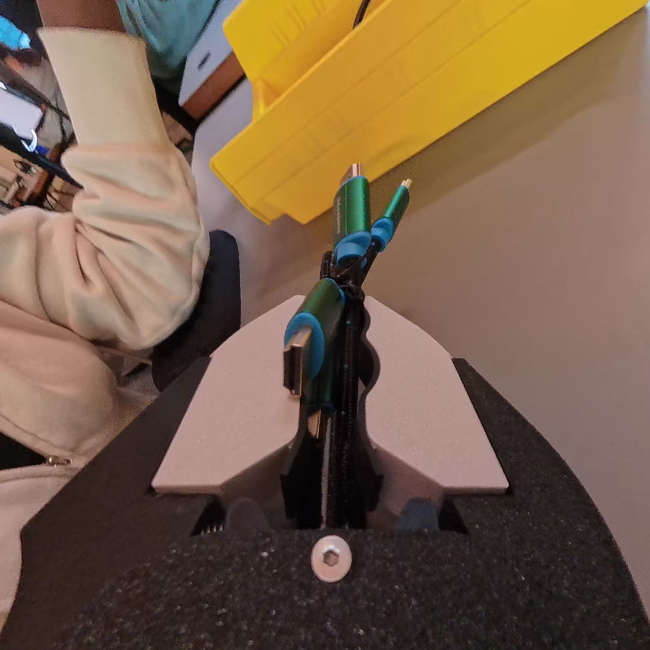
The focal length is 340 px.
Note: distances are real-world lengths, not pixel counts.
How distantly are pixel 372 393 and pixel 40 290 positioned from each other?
34.2 centimetres

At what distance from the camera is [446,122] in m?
0.243

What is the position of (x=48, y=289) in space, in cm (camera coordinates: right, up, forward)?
(-23.8, 3.1, 30.5)

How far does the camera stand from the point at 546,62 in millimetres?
213

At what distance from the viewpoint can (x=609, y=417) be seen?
143 millimetres

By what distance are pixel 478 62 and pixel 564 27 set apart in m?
0.050

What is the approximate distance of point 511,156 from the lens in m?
0.214

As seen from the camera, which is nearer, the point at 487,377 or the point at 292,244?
the point at 487,377

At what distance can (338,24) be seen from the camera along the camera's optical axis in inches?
13.44

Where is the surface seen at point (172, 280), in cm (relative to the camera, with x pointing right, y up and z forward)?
(-14.4, 4.3, 33.2)

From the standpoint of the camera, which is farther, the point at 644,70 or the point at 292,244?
the point at 292,244

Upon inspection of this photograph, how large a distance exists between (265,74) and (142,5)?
1.444ft

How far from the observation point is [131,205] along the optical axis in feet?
0.989

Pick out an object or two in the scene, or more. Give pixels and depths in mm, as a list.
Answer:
- bin (437, 62): 203 mm
- grey table (547, 312): 172 mm

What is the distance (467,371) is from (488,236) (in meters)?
0.148

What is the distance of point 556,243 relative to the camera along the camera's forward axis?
0.180 meters

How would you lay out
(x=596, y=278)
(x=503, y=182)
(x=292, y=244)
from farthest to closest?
1. (x=292, y=244)
2. (x=503, y=182)
3. (x=596, y=278)

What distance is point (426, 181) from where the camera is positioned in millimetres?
250
